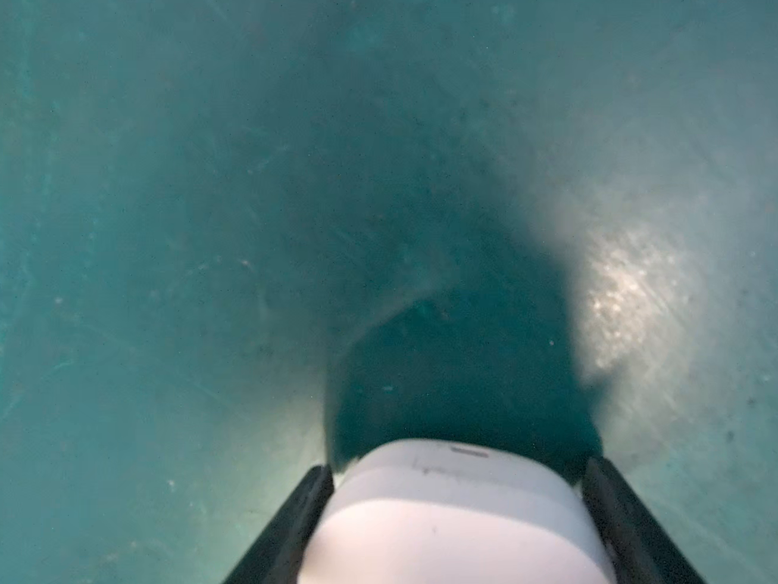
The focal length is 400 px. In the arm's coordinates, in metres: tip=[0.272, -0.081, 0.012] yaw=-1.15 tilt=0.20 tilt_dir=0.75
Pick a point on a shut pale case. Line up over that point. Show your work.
Shut pale case: pixel (457, 544)
Going straight down, the gripper lands at: (440, 481)
Gap right in the picture ≈ 0.004 m
Gap up in the picture ≈ 0.009 m (as if seen from straight overhead; perspective puts the point's pixel below the landing spot)
Picture right, in the arm's axes = (cos(yaw), sin(yaw)) = (cos(-1.15), sin(-1.15)) = (0.408, -0.913)
Picture up, in the arm's axes = (-sin(yaw), cos(yaw)) = (0.913, 0.408)
Move = gap right × picture right + gap up × picture up = 0.004 × (0.408, -0.913) + 0.009 × (0.913, 0.408) = (0.010, 0.000) m
Goal = tip + move = (0.272, -0.081) + (0.010, 0.000) = (0.282, -0.081) m
Distance to move = √(0.010² + 0.000²) = 0.010 m
Lined up before the move (within 0.02 m)? 0.010 < 0.02, so yes
